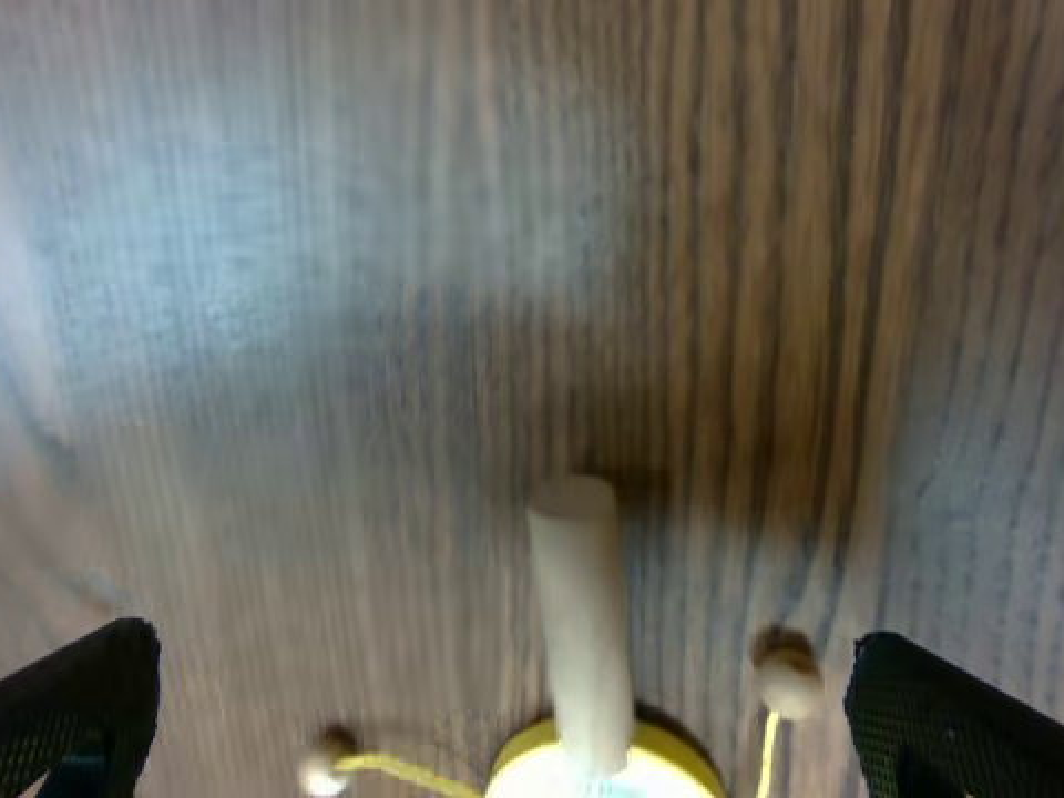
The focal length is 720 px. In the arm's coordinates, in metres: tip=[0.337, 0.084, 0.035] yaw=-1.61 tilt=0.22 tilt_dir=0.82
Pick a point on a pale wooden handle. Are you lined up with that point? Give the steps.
Pale wooden handle: pixel (577, 546)
Where the gripper would land: (531, 552)
Error right in the image ≈ 0.008 m
Error up in the image ≈ 0.002 m
Image right, in the arm's axes = (cos(yaw), sin(yaw)) = (cos(-1.61), sin(-1.61)) = (-0.039, -0.999)
Image up, in the arm's axes = (-sin(yaw), cos(yaw)) = (0.999, -0.039)
Move = error right × image right + error up × image up = 0.008 × (-0.039, -0.999) + 0.002 × (0.999, -0.039) = (0.002, -0.008) m
New position = tip + move = (0.337, 0.084) + (0.002, -0.008) = (0.339, 0.076) m
Length of the move = √(0.002² + (-0.008)²) = 0.008 m
Lined up (within 0.02 m)? 0.008 < 0.02, so yes
